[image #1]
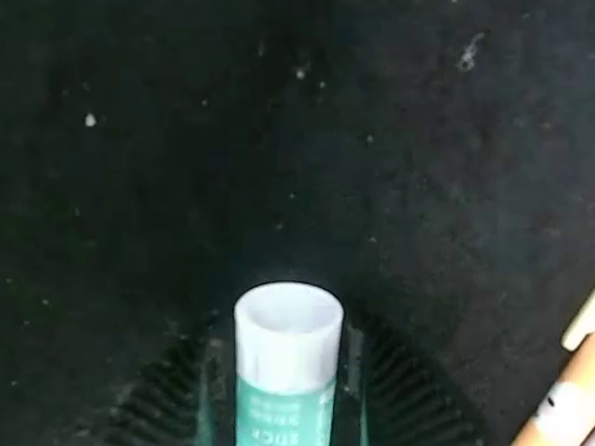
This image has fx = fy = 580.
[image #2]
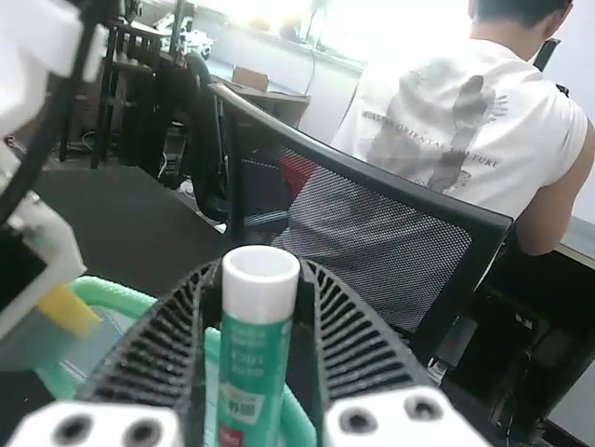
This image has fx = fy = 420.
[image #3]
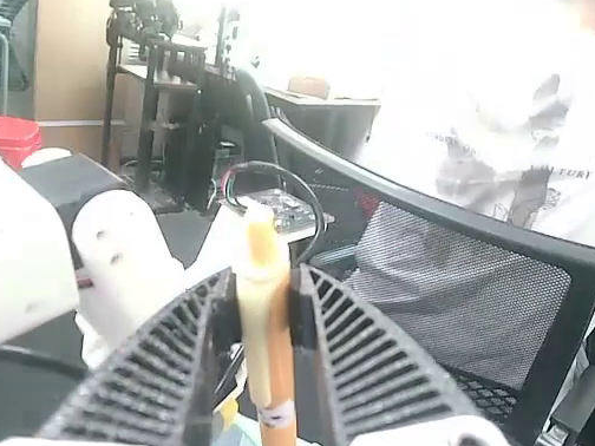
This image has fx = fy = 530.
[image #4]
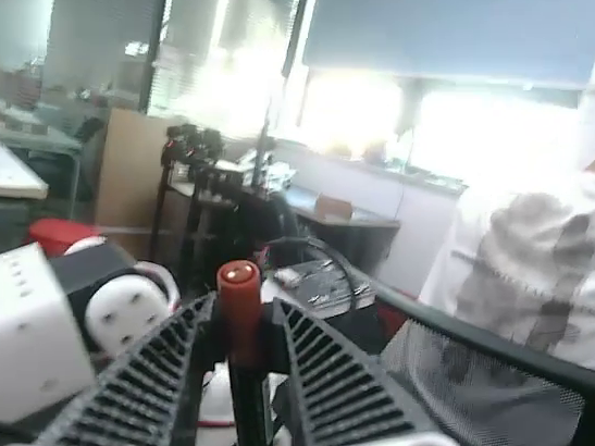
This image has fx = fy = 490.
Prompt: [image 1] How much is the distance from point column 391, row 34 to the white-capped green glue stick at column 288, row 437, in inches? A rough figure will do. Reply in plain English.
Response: The straight-line distance between point column 391, row 34 and the white-capped green glue stick at column 288, row 437 is 3 inches.

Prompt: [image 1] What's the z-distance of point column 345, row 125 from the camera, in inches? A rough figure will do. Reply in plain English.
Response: Relative to the camera, point column 345, row 125 sits at a depth of 4 inches.

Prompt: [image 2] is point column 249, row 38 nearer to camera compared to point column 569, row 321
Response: Nope

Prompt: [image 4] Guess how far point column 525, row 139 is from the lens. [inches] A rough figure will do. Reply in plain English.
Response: The image puts point column 525, row 139 at a depth of 86 inches.

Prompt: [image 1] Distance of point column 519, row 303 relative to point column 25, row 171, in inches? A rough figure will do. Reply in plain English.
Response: The direct distance between point column 25, row 171 and point column 519, row 303 works out to 4 inches.

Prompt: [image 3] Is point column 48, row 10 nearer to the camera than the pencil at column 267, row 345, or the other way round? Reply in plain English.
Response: From the camera's viewpoint, the closer of the pencil at column 267, row 345 and point column 48, row 10 is the pencil at column 267, row 345.

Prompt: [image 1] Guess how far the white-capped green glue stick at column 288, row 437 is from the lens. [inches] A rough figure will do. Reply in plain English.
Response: Measured from the camera, the white-capped green glue stick at column 288, row 437 is 4 inches away.

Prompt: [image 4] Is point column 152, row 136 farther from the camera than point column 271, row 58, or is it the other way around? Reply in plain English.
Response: Ranking point column 152, row 136 and point column 271, row 58 by depth, the farther comes out as point column 271, row 58.

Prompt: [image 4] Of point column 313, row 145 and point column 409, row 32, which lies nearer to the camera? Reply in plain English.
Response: Of point column 313, row 145 and point column 409, row 32, the camera is closer to point column 409, row 32.

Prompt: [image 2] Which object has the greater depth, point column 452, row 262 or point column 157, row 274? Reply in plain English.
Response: Of point column 452, row 262 and point column 157, row 274, the one farther from the camera is point column 452, row 262.

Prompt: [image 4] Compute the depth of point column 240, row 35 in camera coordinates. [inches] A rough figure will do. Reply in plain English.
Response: Point column 240, row 35 is at a depth of 114 inches.

